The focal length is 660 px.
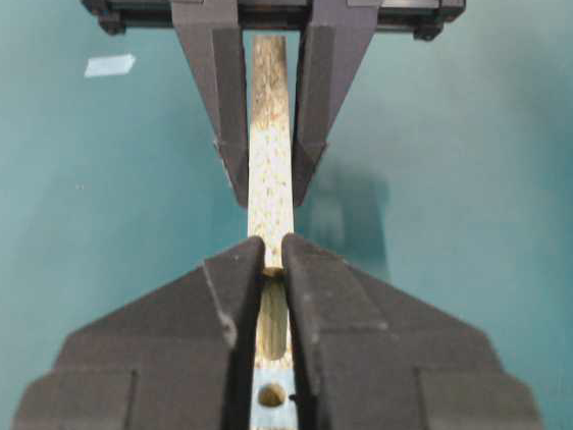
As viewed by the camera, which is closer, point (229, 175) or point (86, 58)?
point (229, 175)

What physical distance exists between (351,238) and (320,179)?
41 millimetres

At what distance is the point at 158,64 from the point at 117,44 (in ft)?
0.122

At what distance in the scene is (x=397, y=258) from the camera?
27.8 cm

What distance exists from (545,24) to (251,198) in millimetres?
276

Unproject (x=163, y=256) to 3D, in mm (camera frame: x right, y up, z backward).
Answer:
(-52, -18, -281)

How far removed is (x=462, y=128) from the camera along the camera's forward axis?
34.2 centimetres

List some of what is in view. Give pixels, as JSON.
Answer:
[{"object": "peg", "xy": [272, 319]}]

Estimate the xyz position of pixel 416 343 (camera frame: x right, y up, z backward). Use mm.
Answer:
(17, -17, -86)

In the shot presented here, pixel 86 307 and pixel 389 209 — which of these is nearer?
pixel 86 307

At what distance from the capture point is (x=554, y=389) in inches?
9.15

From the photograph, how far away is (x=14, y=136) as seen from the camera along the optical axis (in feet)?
1.128

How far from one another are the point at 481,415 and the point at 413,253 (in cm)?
21.0

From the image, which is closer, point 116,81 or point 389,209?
point 389,209

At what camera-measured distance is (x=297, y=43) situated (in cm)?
39.7

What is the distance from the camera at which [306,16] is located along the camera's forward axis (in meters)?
0.268

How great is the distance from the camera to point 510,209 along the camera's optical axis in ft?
0.980

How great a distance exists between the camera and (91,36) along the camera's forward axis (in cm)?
41.7
